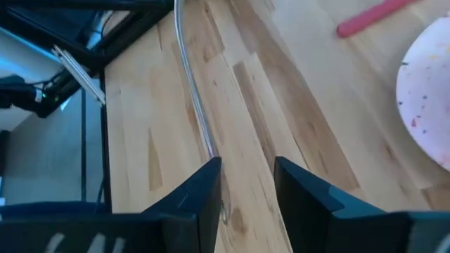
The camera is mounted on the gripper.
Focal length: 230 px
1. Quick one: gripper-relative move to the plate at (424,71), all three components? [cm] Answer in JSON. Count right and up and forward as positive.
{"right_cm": 20.0, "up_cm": 2.7, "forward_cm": 15.3}
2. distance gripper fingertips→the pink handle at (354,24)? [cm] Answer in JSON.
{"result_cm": 29.0}
